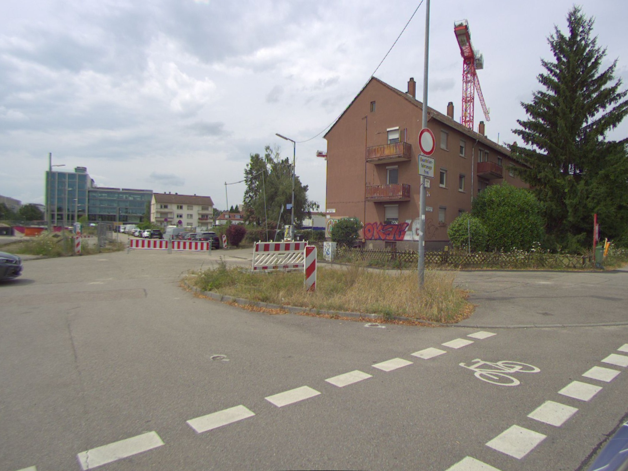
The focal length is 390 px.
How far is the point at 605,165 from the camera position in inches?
1102

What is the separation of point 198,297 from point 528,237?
78.6 feet

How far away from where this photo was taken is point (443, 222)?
28.4 metres

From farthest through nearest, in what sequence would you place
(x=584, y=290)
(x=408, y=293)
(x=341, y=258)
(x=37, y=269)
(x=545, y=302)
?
(x=341, y=258), (x=37, y=269), (x=584, y=290), (x=545, y=302), (x=408, y=293)

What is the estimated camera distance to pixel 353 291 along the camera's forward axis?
7.82 m

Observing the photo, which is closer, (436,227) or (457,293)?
(457,293)

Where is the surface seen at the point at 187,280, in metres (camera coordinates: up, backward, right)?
(-1.26, -11.52, -3.71)

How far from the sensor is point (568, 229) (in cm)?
2868

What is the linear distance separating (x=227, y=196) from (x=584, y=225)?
28638 mm

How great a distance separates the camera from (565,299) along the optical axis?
8587 mm

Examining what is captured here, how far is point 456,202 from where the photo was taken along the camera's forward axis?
30.1m

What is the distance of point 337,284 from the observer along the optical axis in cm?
918

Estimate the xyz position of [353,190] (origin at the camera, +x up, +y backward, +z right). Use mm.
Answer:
(3511, -31129, 3193)

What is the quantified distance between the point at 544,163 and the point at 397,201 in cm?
1195

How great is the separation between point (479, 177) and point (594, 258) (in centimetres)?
1833

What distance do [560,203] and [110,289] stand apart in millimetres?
29892

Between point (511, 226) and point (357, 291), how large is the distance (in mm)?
22162

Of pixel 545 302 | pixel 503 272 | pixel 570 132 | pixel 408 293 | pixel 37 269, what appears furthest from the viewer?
pixel 570 132

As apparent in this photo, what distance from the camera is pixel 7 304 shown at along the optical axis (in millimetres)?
8501

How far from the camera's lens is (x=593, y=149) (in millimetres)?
28485

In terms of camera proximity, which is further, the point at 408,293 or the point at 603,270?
the point at 603,270

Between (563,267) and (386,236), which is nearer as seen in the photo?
(563,267)

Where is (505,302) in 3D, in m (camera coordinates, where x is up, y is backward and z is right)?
(-1.38, -8.33, 4.14)
